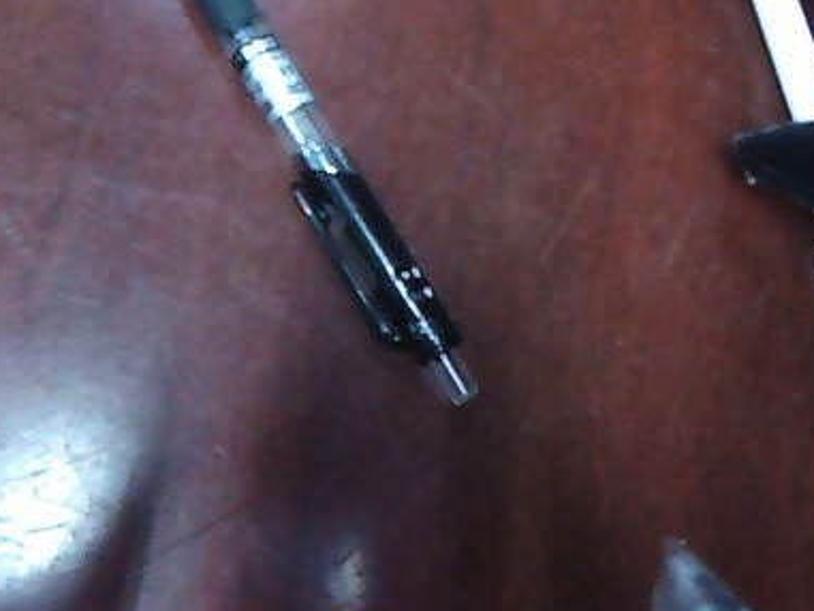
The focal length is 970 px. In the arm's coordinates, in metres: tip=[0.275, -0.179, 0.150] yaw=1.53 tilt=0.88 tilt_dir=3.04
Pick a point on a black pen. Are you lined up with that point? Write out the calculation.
Black pen: at (368, 251)
Spot straight below the gripper: (292, 576)
Offset right in the image ~ 0.012 m
Offset up in the image ~ 0.066 m
Image right, in the arm's axes = (cos(yaw), sin(yaw)) = (cos(1.53), sin(1.53)) = (0.041, 0.999)
Image up, in the arm's axes = (-sin(yaw), cos(yaw)) = (-0.999, 0.041)
Move = offset right * image right + offset up * image up = 0.012 * (0.041, 0.999) + 0.066 * (-0.999, 0.041) = (-0.065, 0.015) m
Goal = tip + move = (0.275, -0.179) + (-0.065, 0.015) = (0.210, -0.164) m
Distance to move = sqrt((-0.065)**2 + 0.015**2) = 0.067 m
Lined up (within 0.02 m)? 0.067 >= 0.02, so no
